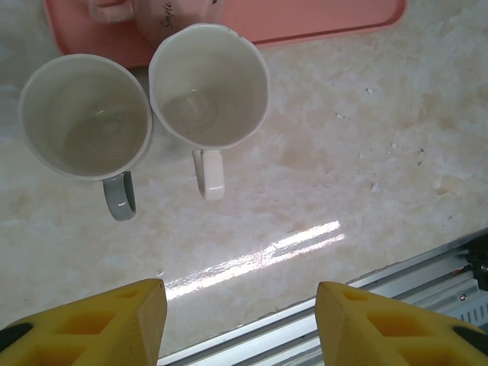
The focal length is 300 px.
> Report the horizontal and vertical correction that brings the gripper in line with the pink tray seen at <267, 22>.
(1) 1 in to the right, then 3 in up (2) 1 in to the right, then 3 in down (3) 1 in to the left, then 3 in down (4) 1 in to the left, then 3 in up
1
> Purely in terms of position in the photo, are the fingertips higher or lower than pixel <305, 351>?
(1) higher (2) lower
1
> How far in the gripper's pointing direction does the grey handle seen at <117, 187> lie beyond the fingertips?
5 in.
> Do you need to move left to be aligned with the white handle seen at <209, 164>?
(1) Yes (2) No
1
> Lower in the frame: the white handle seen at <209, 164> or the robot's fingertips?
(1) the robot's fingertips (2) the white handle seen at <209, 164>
1
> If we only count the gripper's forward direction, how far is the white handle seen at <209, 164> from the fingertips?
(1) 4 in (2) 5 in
2
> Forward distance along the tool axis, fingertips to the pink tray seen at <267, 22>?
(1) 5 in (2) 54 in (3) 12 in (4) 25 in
3
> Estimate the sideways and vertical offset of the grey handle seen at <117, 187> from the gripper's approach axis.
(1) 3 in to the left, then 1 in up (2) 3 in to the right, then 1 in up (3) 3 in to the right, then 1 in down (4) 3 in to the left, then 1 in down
4
